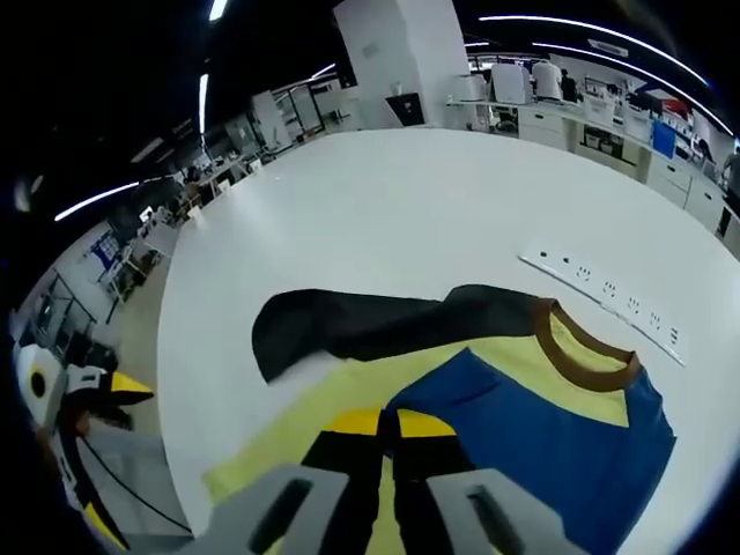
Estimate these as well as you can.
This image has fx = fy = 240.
Along the camera's viewing axis, the garment located at 509,382 is 0.18 m out.
The distance from the camera to the table located at 383,208 comes out to 0.44 m.
From where the picture was taken, the surface at 207,139 is about 3.69 m away.
